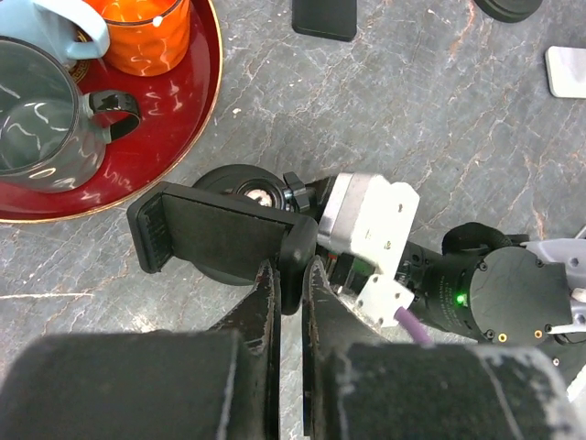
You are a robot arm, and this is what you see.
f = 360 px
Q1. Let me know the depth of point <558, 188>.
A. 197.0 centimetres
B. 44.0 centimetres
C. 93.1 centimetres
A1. B

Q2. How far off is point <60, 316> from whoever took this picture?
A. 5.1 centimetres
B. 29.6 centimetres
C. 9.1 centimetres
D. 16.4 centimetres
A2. B

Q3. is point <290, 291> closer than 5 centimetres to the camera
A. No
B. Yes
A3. A

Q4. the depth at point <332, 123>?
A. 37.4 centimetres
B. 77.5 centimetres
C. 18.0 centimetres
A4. A

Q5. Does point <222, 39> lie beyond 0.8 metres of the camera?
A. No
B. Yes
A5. A

